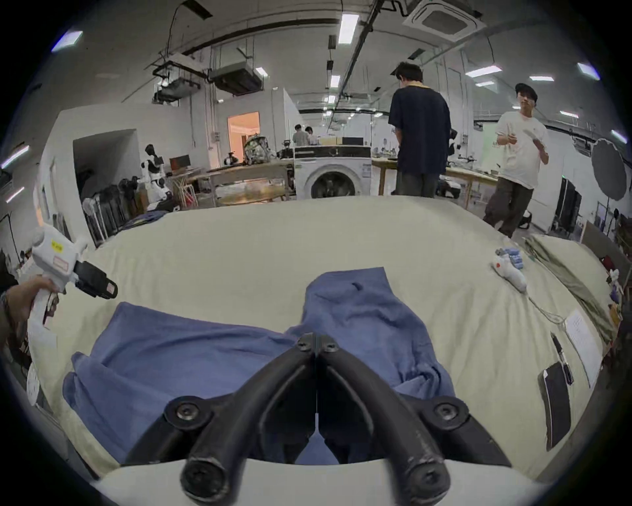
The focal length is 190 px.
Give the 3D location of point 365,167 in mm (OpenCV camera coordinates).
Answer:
(377, -652, 1295)

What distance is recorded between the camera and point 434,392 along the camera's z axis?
0.153 m

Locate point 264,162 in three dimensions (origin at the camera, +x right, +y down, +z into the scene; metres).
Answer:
(-0.445, -0.787, 1.471)

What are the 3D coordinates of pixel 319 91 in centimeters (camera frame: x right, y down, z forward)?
(16.8, -689.9, 603.9)

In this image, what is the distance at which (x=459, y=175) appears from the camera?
1.262 meters

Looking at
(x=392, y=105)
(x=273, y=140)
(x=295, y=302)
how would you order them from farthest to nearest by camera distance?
(x=273, y=140) > (x=392, y=105) > (x=295, y=302)

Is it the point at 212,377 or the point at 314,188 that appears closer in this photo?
the point at 212,377

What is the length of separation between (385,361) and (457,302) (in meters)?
0.208

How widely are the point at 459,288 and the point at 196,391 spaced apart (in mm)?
503

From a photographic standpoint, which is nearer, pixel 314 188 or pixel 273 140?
pixel 314 188

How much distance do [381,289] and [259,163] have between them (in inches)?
60.81

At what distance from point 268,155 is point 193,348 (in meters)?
1.609

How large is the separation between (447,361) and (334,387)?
235 millimetres

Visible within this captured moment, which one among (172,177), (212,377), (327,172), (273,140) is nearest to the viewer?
(212,377)

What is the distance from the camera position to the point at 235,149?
551.1 cm

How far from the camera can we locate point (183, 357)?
0.216 meters

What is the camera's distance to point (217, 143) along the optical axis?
5032 mm

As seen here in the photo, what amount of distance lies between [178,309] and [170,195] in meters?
3.904

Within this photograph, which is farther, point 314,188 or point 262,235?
point 314,188

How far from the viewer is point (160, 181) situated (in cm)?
267.1

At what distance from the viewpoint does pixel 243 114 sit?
4773 mm

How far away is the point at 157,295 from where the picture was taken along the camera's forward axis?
32.6 cm

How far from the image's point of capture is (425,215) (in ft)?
2.216
